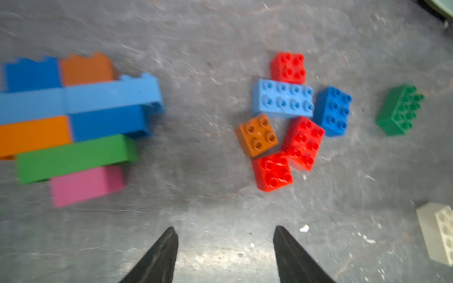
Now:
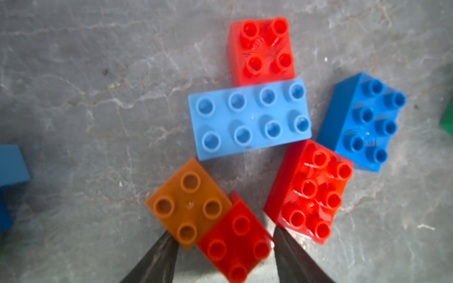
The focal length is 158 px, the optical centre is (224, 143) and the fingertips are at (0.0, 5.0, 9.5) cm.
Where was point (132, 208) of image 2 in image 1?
[215, 138]
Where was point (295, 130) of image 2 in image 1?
[306, 109]
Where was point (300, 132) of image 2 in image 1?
[308, 110]
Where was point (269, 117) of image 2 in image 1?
[294, 100]
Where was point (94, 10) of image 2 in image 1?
[206, 33]
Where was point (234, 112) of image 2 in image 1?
[281, 91]
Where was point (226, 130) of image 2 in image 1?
[275, 99]
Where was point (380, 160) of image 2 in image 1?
[344, 128]
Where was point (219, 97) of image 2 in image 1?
[275, 83]
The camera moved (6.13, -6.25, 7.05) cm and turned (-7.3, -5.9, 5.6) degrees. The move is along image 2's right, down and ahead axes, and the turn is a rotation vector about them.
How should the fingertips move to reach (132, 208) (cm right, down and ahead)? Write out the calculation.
Same point in image 1: (215, 138)
Lens distortion: small
Without the rotation = (215, 138) rotated by (7.3, 5.9, -5.6) degrees = (230, 118)
Shift in x = 230 - 132 = 98 px
Pixels from centre = 230 - 224 = 6 px
Depth = (focal length × move right - pixels from centre × move ahead) / shift = (158 × 6.13 - 6 × 7.05) / 98 = (968.54 - 42.3) / 98 = 926.24 / 98 = 9.5 cm
Right of the camera ≈ -5.5 cm
Down from the camera ≈ 3.7 cm
From the fingertips = (right, down, depth) - fingertips = (-5.5, 3.7, 9.5) - (0.0, 5.0, 9.5) = (-5.5, -1.3, 0.0) cm
Between the fingers? no
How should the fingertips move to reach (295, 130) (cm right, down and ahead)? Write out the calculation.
Same point in image 1: (306, 109)
Lens distortion: small, but non-square pixels can throw off triangulation
Depth by eye ≈ 8.4 cm
Right of the camera = (x - centre x) × depth / focal length = (295 - 224) × 8.4 / 158 = 3.8 cm
Down from the camera = (y - centre y) × depth / focal length = (130 - 143) × 8.4 / 158 = -0.7 cm
From the fingertips = (right, down, depth) - fingertips = (3.8, -0.7, 8.4) - (0.0, 5.0, 9.5) = (3.8, -5.7, -1.1) cm
Between the fingers? no
